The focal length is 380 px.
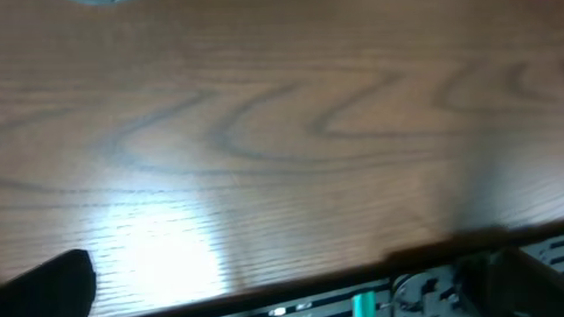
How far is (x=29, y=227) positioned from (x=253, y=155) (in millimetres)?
202

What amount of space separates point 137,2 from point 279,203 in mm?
222

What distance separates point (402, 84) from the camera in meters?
0.391

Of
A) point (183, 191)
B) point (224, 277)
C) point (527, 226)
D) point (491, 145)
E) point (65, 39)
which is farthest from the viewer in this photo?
point (527, 226)

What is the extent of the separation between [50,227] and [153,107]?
0.135 meters

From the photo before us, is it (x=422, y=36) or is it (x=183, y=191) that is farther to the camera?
(x=422, y=36)

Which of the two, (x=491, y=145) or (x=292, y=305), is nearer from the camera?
(x=292, y=305)

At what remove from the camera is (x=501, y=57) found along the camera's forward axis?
41.9 centimetres

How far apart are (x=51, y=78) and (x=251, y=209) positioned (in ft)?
0.680

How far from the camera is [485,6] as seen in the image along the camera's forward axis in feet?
1.318

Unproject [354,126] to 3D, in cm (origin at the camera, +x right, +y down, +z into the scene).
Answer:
(7.2, -3.3, 38.4)

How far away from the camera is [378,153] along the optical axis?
1.302 feet

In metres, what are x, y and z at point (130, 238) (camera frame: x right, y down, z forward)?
(-0.137, 0.072, 0.341)

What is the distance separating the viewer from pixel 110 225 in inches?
13.16

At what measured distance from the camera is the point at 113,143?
12.69 inches

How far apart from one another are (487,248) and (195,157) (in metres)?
0.359

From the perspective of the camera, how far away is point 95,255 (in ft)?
1.099

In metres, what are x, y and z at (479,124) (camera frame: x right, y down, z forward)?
(0.219, -0.039, 0.426)

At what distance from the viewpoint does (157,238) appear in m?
0.348

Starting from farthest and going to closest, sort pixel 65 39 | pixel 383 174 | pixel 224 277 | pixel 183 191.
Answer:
pixel 383 174 → pixel 224 277 → pixel 183 191 → pixel 65 39

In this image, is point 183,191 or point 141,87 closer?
point 141,87

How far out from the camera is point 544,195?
47.1 centimetres

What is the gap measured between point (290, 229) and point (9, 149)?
0.843ft
